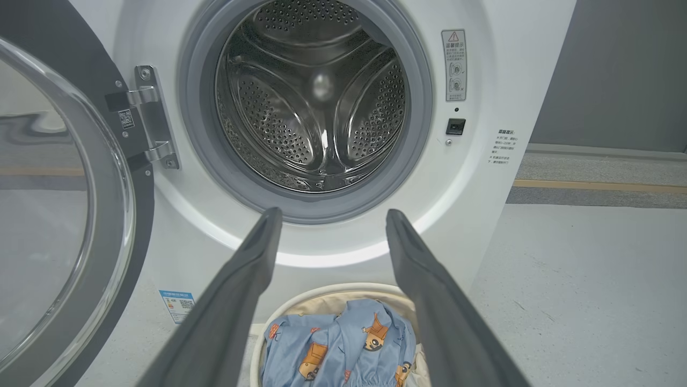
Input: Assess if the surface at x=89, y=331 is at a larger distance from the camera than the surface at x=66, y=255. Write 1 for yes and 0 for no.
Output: 0
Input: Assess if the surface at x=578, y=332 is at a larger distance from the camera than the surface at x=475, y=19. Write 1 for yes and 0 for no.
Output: 1
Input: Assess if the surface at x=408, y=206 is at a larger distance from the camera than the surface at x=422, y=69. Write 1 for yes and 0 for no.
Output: 1
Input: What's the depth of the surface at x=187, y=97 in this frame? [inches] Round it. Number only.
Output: 13
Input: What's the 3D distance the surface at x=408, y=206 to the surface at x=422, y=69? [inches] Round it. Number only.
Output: 8
